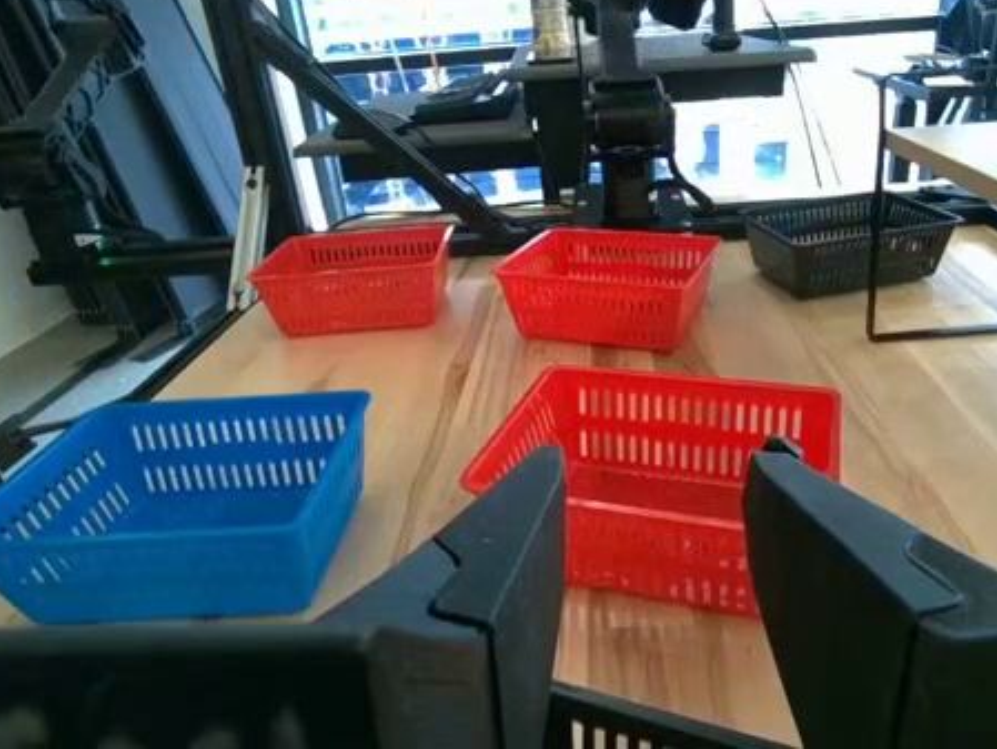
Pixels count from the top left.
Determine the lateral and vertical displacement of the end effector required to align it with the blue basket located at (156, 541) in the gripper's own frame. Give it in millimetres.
183 mm to the left; 115 mm down

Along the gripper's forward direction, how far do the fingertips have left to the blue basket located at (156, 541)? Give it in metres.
0.144 m

